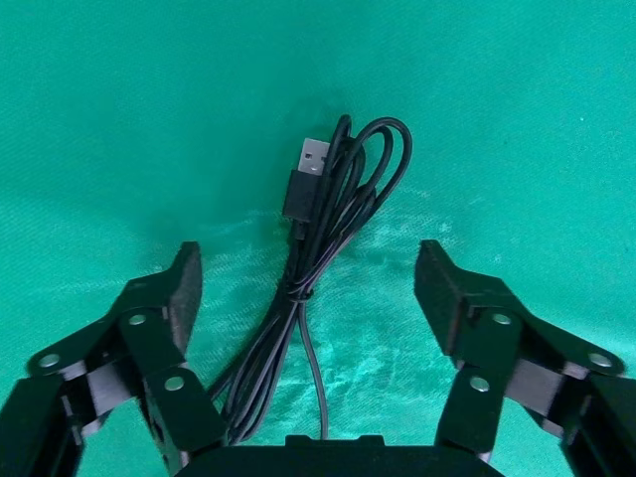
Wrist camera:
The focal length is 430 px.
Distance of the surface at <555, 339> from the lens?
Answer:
4.2 inches
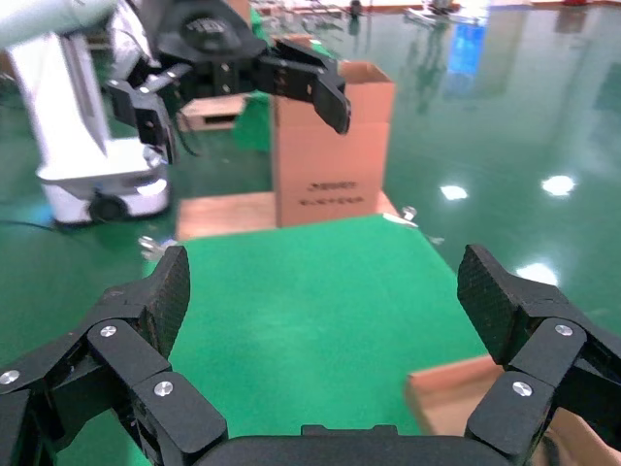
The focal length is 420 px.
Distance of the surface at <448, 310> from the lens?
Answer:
29.2 inches
